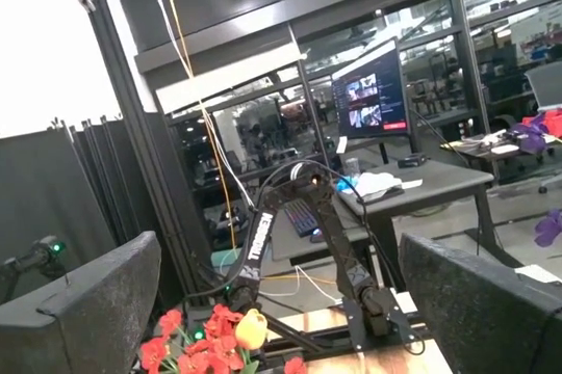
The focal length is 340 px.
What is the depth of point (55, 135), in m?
2.294
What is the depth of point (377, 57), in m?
1.175
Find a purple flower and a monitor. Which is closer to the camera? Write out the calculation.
Purple flower: at (550, 228), depth ≈ 28.7 cm
Monitor: at (368, 89), depth ≈ 126.3 cm
Comparison: 28.7 < 126.3
Closer to the camera: purple flower
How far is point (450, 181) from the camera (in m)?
1.152
